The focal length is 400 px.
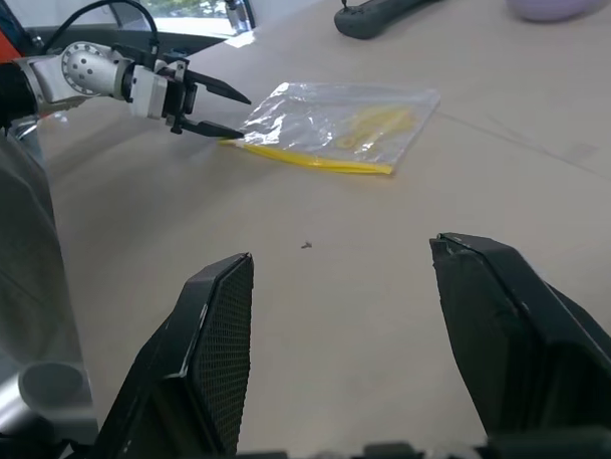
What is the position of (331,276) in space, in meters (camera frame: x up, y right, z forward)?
(-0.032, 0.018, 0.271)

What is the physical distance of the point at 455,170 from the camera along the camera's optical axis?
31.8cm

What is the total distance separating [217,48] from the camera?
724 millimetres

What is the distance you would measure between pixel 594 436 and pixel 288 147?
14.78 inches

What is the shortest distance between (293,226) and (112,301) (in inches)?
6.02

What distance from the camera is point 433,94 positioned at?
0.41 metres

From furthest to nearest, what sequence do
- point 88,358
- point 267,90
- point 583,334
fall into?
point 267,90 → point 88,358 → point 583,334

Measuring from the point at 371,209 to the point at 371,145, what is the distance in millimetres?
87

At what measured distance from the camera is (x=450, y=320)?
0.09 metres

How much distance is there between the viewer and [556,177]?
286 millimetres

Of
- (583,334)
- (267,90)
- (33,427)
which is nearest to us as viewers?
(583,334)

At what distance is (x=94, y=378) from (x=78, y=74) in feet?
1.08

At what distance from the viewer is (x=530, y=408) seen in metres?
0.06

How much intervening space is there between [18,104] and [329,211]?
0.36 m

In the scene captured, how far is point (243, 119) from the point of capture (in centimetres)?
47.5

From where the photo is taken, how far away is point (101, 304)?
0.31 metres

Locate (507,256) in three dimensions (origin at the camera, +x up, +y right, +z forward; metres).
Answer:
(-0.005, 0.037, 0.072)

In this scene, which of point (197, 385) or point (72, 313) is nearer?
point (197, 385)

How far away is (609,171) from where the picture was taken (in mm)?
278

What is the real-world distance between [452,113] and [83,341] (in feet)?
1.21

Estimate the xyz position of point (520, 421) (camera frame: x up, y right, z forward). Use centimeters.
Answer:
(-3.2, 3.6, 6.6)

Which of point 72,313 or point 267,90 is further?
point 267,90

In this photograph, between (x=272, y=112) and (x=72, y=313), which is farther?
(x=272, y=112)
